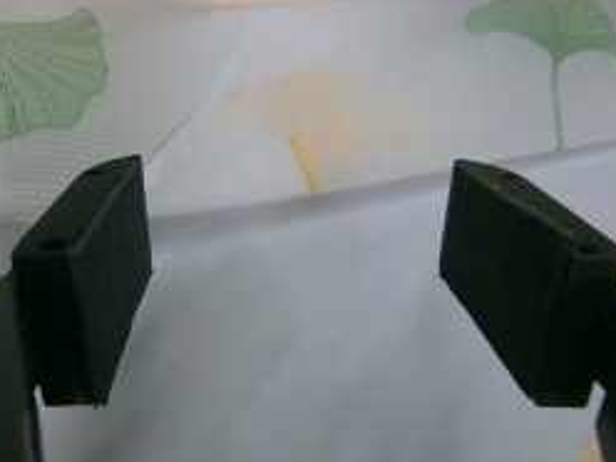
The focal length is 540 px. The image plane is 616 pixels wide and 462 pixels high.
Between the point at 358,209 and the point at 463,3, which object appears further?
the point at 463,3

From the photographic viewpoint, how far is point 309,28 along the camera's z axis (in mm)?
167

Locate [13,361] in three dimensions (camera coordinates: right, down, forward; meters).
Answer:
(-0.033, 0.015, 0.058)

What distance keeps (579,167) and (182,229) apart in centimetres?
12.3

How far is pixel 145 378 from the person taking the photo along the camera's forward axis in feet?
0.391

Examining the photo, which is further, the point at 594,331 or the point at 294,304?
the point at 294,304

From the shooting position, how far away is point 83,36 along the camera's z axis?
0.479ft

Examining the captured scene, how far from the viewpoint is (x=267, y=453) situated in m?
0.120

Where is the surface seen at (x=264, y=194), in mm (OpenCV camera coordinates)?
(-12, -10, 142)

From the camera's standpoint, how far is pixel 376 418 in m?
0.129

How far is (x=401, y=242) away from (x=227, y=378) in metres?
0.058

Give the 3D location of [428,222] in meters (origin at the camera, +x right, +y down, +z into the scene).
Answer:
(0.033, -0.003, 0.152)

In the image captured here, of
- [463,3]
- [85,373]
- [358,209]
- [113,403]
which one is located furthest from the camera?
[463,3]

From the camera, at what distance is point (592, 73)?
189 mm

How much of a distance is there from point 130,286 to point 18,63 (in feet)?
0.281

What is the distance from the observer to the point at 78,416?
0.371 feet

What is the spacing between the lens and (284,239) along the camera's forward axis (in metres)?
0.139

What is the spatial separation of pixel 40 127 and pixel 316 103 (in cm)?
7.6

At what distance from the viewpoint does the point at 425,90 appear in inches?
6.64

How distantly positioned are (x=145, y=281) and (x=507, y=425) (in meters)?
0.094

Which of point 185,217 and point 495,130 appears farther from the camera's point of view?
point 495,130

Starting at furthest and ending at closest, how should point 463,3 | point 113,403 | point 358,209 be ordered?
1. point 463,3
2. point 358,209
3. point 113,403

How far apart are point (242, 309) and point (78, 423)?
0.144 ft
